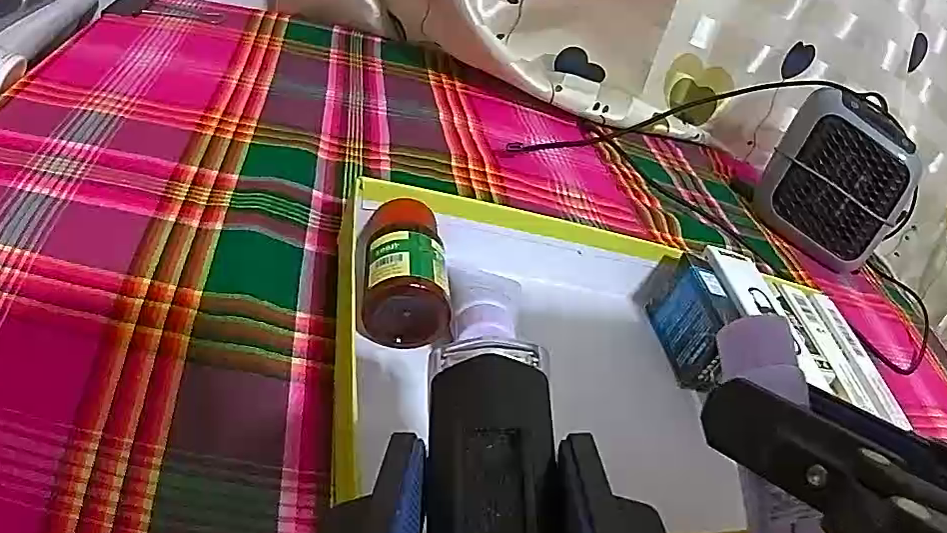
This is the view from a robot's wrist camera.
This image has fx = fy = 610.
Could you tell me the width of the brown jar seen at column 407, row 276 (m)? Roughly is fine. around 0.03 metres
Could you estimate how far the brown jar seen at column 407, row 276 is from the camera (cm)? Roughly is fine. around 20 centimetres
